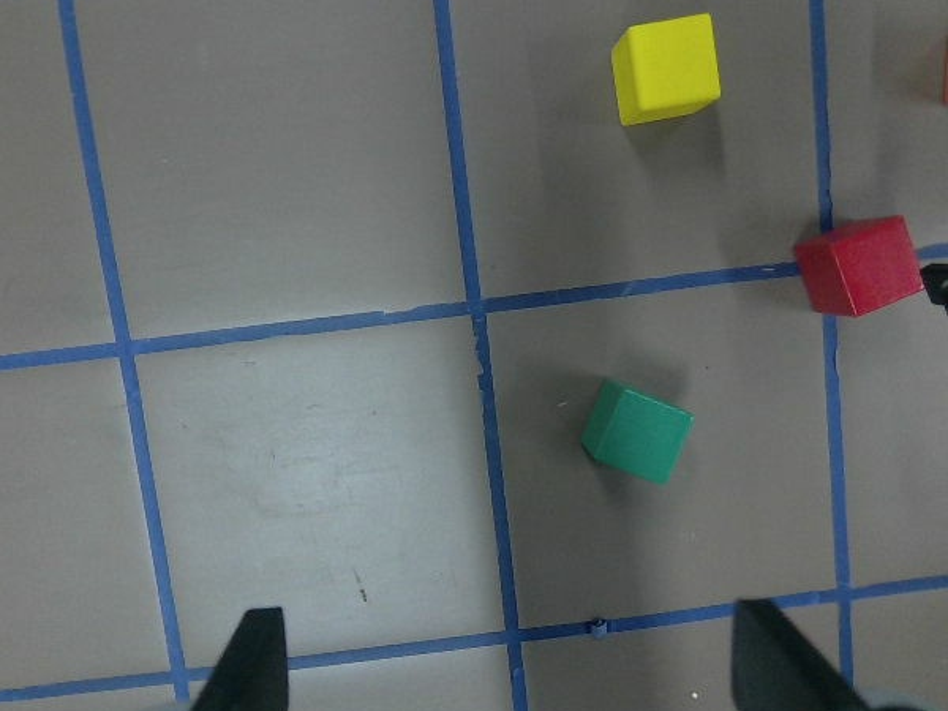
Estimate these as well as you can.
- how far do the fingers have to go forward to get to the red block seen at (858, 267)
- 0.30 metres
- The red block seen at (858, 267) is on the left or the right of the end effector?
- right
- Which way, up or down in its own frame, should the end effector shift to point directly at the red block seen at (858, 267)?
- up
